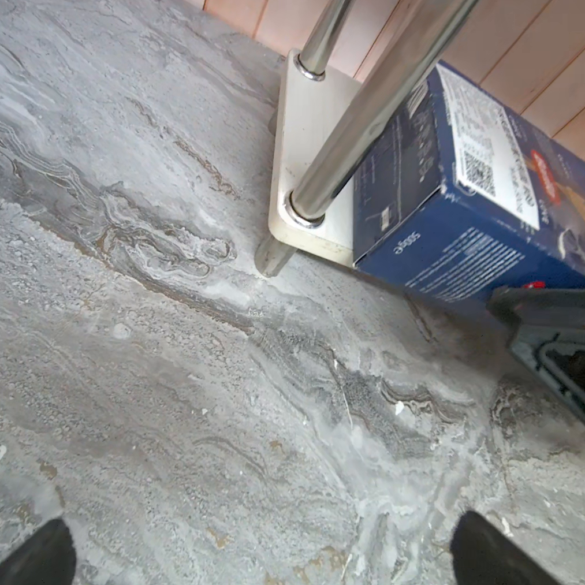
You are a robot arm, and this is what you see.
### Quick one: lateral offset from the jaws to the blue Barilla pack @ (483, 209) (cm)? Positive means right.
11.5

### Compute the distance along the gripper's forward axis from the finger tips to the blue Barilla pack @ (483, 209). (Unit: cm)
14.2

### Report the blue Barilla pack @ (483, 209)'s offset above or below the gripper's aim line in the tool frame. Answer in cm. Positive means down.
-4.1

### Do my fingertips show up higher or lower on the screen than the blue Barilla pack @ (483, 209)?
lower

